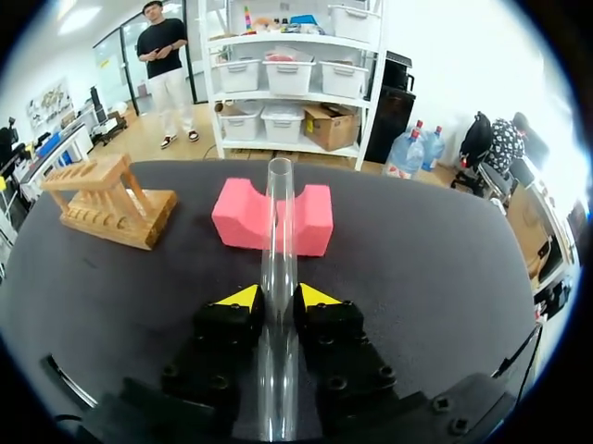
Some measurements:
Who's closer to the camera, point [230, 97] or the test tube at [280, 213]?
Closer: the test tube at [280, 213]
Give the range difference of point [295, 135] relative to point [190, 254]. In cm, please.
The gap is 120.5 centimetres.
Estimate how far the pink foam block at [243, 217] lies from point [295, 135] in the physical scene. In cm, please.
136.0 centimetres
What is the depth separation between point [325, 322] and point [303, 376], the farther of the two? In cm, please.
I'd say 2.3 centimetres.
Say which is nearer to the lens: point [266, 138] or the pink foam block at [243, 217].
the pink foam block at [243, 217]
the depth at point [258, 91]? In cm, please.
110.5 centimetres from the camera.
